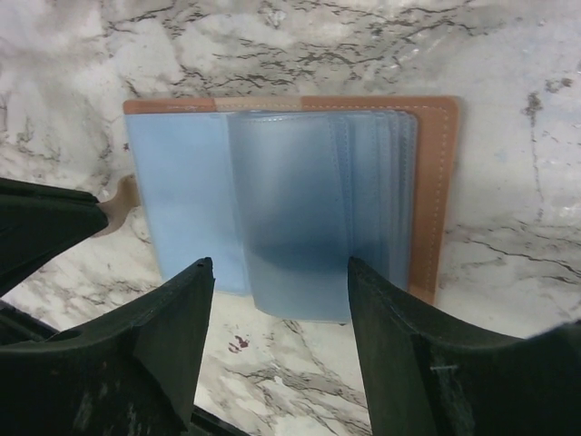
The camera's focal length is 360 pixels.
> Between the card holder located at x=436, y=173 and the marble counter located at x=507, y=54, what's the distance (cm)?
I'd say 4.3 centimeters.
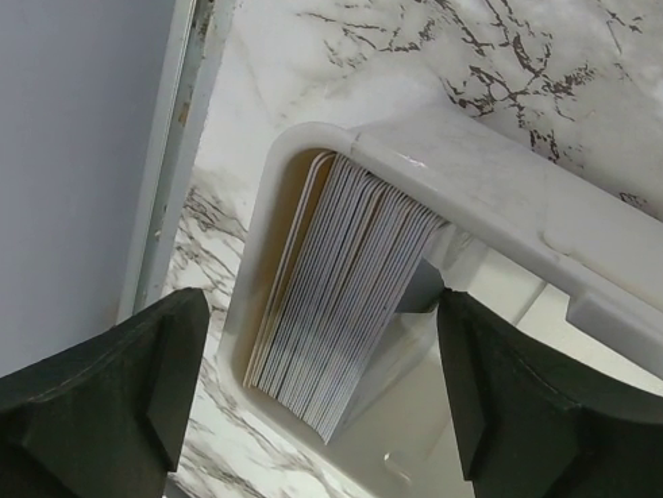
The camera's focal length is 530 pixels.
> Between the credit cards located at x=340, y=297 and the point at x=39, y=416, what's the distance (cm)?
I'd say 6.9 centimeters.
